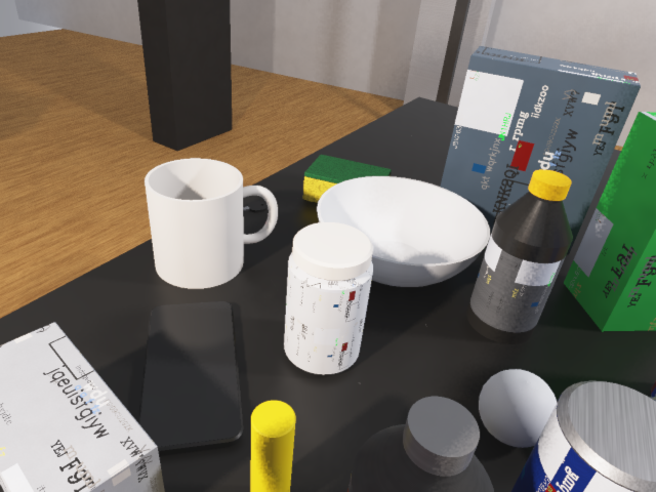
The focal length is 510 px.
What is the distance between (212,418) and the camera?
0.368 meters

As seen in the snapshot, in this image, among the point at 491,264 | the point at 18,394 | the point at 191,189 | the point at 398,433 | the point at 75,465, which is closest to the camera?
the point at 398,433

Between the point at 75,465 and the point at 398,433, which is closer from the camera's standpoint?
the point at 398,433

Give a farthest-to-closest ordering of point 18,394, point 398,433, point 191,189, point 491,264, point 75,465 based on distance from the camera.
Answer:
point 191,189 > point 491,264 > point 18,394 > point 75,465 > point 398,433

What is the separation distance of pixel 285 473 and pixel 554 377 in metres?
0.266

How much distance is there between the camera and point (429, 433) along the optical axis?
0.686 feet

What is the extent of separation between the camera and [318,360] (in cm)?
40.5

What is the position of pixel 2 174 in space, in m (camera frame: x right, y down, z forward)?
(-1.472, -0.322, 2.301)

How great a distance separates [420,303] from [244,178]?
2.064m

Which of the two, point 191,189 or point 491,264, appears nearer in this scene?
point 491,264

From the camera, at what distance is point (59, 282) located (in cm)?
172.6

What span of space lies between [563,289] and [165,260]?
41.7 centimetres

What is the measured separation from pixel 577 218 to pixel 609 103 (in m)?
0.133

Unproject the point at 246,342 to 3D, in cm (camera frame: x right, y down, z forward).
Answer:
(-7.1, 8.5, 44.4)

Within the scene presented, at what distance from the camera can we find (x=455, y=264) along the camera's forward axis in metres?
0.471

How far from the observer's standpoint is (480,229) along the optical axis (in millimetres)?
540

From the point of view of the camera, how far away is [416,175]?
29.83 inches

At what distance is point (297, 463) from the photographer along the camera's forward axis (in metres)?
0.353

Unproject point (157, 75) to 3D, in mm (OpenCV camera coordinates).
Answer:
(-838, -838, 2497)

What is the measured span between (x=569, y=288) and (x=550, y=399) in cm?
22.7

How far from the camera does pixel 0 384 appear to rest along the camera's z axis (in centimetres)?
30.1

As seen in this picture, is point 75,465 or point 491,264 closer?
point 75,465

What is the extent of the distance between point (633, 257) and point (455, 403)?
0.325 metres
